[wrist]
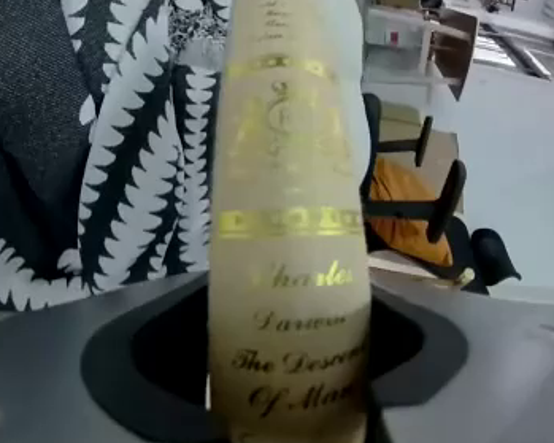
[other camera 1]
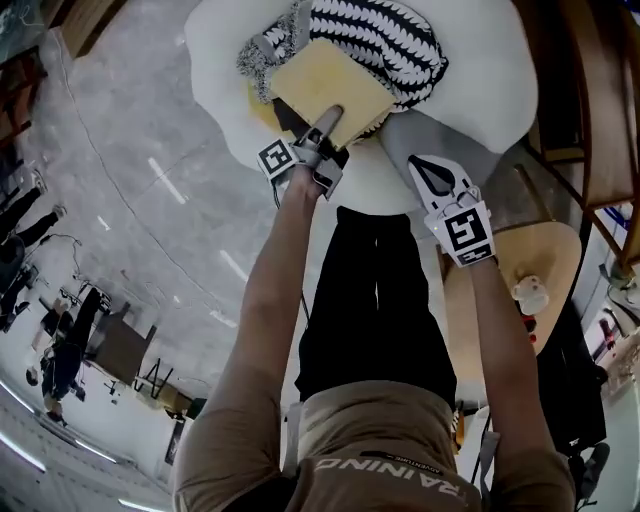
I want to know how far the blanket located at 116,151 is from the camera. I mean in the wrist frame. The blanket located at 116,151 sits about 7.1 inches away.
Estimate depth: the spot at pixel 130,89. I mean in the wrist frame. Somewhere near 6.6 inches.
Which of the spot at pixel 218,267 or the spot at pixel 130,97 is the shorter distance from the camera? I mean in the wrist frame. Closer: the spot at pixel 218,267
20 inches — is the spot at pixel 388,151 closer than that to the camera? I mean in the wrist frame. No.
